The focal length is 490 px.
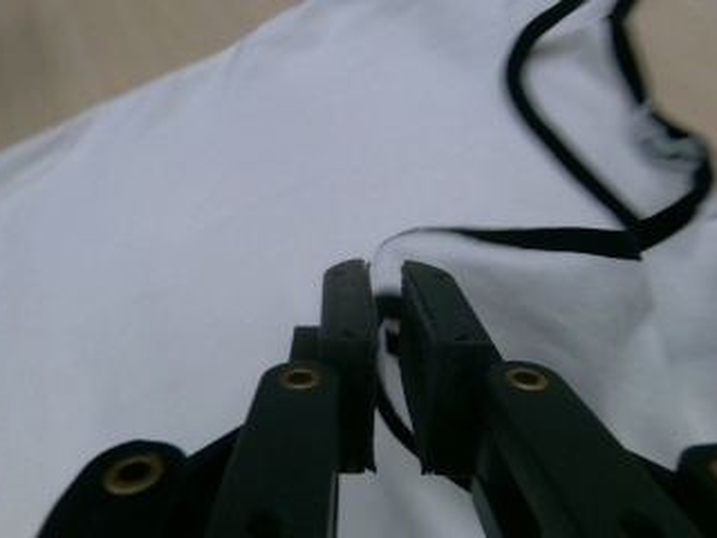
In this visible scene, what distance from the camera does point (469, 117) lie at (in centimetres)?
21.4

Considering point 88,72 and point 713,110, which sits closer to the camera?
point 713,110

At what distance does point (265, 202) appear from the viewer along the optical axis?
7.89 inches

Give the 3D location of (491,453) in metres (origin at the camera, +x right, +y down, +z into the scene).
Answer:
(0.020, 0.027, 0.073)

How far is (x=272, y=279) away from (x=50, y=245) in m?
0.100

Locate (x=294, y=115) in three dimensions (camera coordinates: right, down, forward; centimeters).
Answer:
(-2.9, -7.0, 22.2)

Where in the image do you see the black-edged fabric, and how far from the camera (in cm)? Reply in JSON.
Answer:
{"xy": [556, 236], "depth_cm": 18.1}

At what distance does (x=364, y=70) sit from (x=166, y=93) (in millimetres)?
98

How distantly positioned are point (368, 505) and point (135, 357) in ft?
0.315

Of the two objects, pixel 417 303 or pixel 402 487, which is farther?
pixel 402 487

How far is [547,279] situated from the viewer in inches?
6.66

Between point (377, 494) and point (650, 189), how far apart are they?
0.151 metres

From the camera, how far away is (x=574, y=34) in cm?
23.3

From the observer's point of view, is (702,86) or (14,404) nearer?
(14,404)

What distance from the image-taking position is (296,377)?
0.238 feet

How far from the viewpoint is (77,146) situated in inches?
8.82

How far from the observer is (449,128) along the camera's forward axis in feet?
0.695

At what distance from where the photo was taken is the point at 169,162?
0.215 m
